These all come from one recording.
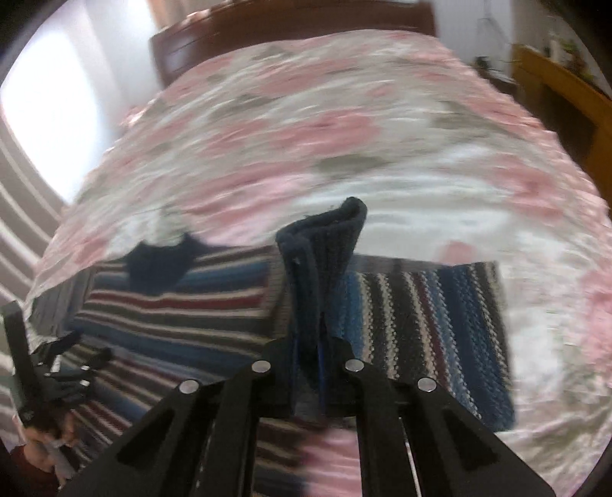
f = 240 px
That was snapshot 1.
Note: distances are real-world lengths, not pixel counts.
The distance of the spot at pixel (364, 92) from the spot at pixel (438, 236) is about 17.6 inches.
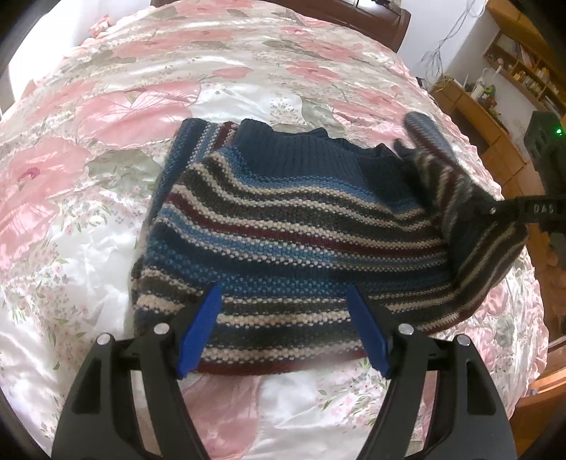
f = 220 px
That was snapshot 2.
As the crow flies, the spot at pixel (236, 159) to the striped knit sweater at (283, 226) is 3.0 inches.
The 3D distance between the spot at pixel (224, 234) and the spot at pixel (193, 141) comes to 4.8 inches.
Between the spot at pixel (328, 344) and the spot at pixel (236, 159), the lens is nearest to the spot at pixel (328, 344).
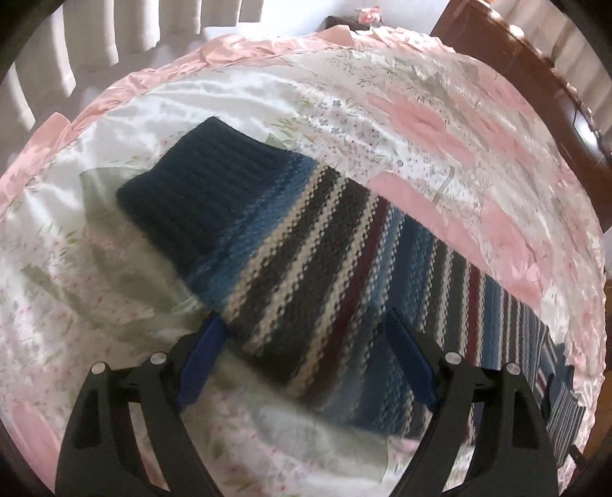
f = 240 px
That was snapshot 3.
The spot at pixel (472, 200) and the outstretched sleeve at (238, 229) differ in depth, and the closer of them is the outstretched sleeve at (238, 229).
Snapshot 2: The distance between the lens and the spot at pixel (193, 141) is 8.0 inches.
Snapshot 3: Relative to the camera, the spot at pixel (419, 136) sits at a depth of 9.2 inches.
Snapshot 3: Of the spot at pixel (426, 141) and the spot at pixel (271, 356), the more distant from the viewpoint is the spot at pixel (426, 141).
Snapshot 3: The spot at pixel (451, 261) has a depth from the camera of 6.5 inches.
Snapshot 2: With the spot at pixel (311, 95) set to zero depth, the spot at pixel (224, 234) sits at -8.4 inches.
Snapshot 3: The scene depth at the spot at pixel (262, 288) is 4.5 inches.
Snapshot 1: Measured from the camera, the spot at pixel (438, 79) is 17.4 inches away.
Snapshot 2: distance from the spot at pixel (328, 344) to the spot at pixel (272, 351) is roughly 1.7 inches
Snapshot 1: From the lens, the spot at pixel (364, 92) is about 17.7 inches away.
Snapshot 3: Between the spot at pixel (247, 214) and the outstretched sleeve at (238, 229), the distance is 0.4 inches.
